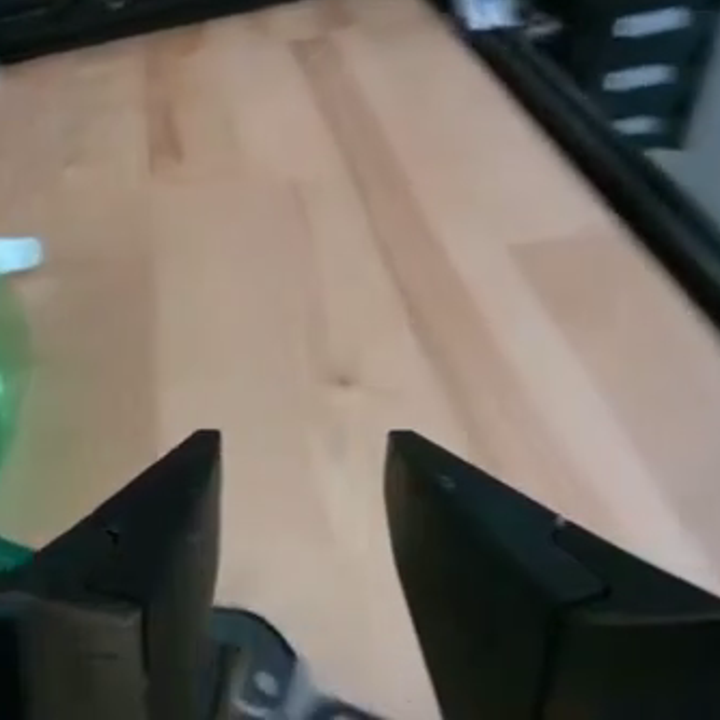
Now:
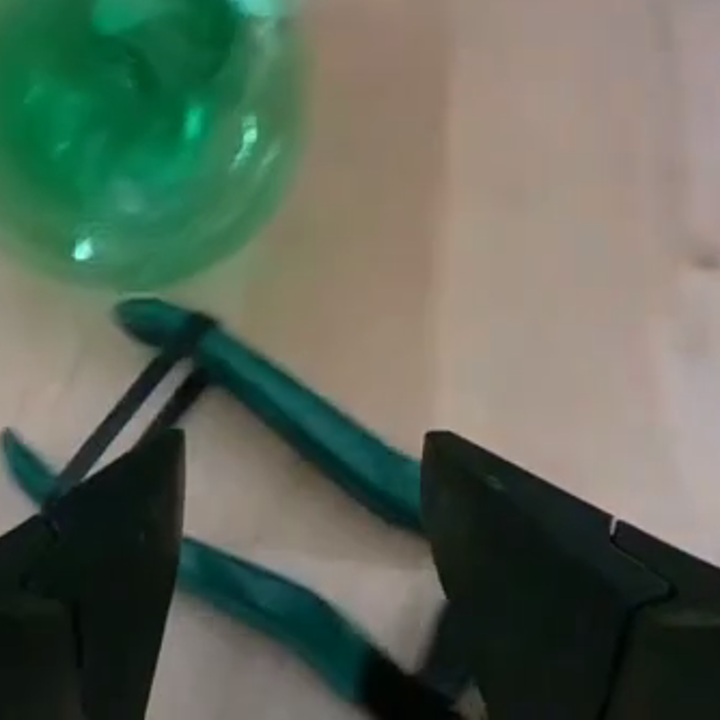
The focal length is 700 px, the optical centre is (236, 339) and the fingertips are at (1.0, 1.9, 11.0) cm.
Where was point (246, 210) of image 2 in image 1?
out of view
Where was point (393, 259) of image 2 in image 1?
[124, 441]
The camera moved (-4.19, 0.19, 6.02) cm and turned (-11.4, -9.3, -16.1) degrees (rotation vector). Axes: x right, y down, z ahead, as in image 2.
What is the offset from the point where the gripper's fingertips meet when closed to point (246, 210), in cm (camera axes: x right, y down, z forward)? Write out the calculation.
In image 1: out of view, so can't triangulate
Depth ≈ 15.1 cm
Right of the camera = (x − centre x) × depth / focal length = (246 − 236) × 15.1 / 700 = 0.2 cm
Down from the camera = (y − centre y) × depth / focal length = (210 − 339) × 15.1 / 700 = -2.8 cm
From the fingertips = (right, down, depth) − fingertips = (0.2, -2.8, 15.1) − (1.0, 1.9, 11.0) = (-0.8, -4.7, 4.1) cm
Between the fingers? no
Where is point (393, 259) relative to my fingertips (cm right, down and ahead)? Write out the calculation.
In image 1: (124, 441)
Lens distortion: small
Without the rotation = (124, 441) rotated by (11.4, 9.3, 16.1) degrees = (234, 283)
Shift in x = 234 − 393 = -159 px
Pixels from centre = 234 − 236 = -2 px
Depth = (focal length × move right − pixels from centre × move ahead) / shift = (700 × (-4.19) − (-2) × 6.02) / (-159) = (-2933 − (-12.04)) / (-159) = -2920.96 / (-159) = 18.4 cm
Right of the camera = (x − centre x) × depth / focal length = (393 − 236) × 18.4 / 700 = 4.1 cm
Down from the camera = (y − centre y) × depth / focal length = (259 − 339) × 18.4 / 700 = -2.1 cm
From the fingertips = (right, down, depth) − fingertips = (4.1, -2.1, 18.4) − (1.0, 1.9, 11.0) = (3.1, -4.0, 7.4) cm
Between the fingers? no
